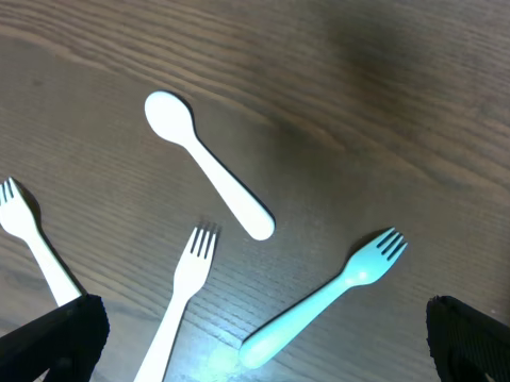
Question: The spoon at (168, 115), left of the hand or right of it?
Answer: left

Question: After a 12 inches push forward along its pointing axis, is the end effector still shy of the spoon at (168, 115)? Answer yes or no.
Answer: no

